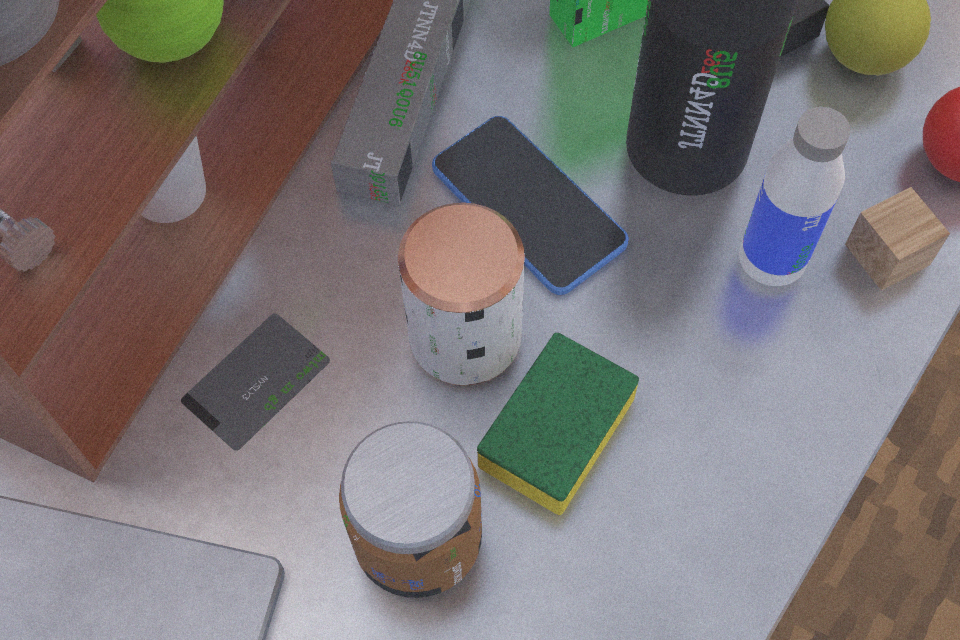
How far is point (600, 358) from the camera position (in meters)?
0.77

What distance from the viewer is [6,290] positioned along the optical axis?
666 millimetres

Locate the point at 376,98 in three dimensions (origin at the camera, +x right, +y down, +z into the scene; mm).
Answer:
(-72, -155, 857)

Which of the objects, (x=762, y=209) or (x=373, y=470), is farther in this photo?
(x=762, y=209)

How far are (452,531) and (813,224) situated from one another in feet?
0.98

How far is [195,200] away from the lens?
843 millimetres

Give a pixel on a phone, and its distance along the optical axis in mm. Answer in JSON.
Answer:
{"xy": [532, 203], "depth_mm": 850}

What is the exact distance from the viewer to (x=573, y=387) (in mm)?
760

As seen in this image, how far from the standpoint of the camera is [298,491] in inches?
30.10

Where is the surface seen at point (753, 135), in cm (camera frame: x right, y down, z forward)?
(18.5, -12.5, 83.1)

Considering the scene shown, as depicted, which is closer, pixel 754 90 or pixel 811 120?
pixel 811 120

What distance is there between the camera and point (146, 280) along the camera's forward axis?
82.8cm

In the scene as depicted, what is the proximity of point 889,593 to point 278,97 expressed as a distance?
87.6 cm

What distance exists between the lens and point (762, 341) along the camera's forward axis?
808mm

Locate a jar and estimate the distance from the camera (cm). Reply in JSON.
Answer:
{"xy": [412, 508], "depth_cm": 65.6}

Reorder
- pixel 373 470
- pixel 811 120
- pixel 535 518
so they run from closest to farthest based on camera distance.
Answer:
1. pixel 373 470
2. pixel 811 120
3. pixel 535 518

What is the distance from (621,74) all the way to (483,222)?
24.7 cm

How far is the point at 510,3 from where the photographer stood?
94.3cm

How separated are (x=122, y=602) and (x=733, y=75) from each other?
48.1 cm
